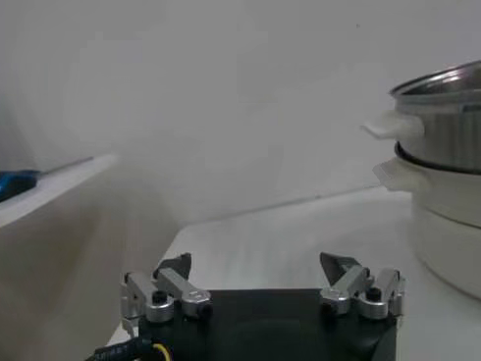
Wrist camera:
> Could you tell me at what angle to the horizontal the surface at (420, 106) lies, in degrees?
89
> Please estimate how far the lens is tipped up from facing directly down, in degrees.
74
